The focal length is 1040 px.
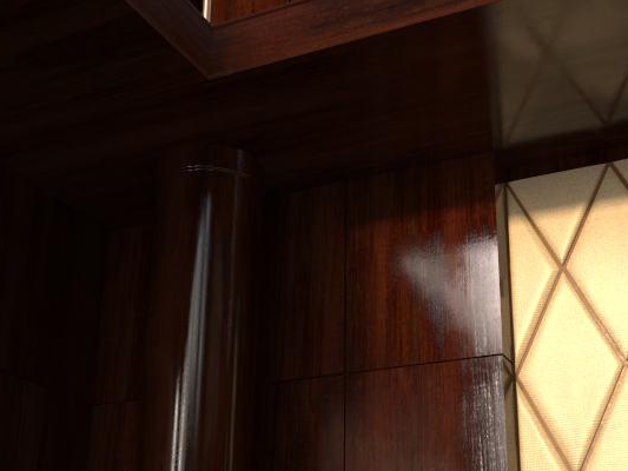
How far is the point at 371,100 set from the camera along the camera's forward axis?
2779 millimetres

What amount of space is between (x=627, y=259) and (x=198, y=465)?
126cm

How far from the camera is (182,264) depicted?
113 inches

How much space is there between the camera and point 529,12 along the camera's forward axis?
2.42m

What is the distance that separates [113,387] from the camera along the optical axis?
3299 millimetres

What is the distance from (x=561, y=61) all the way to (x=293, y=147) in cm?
80

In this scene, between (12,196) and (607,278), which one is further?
(12,196)

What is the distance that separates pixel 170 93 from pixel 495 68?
84 centimetres

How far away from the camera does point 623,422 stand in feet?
8.65

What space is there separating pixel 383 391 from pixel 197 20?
3.62 feet

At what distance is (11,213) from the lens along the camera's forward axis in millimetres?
3124

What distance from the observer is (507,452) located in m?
2.65

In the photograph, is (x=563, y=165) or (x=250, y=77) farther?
(x=563, y=165)

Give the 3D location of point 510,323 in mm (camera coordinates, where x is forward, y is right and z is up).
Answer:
(2882, 545, -243)

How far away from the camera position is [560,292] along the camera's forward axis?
285cm

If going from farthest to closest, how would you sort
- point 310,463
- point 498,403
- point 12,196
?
point 12,196, point 310,463, point 498,403

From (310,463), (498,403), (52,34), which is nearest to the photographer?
(52,34)

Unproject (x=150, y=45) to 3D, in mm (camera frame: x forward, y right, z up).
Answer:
(2567, -395, 457)

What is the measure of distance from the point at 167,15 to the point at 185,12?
93 millimetres

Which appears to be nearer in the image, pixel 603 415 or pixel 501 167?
pixel 603 415

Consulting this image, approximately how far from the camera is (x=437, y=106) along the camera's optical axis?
280cm

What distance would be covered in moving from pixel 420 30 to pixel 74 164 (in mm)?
1182

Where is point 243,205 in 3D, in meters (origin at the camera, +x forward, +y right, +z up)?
(2.98, -0.20, 0.08)
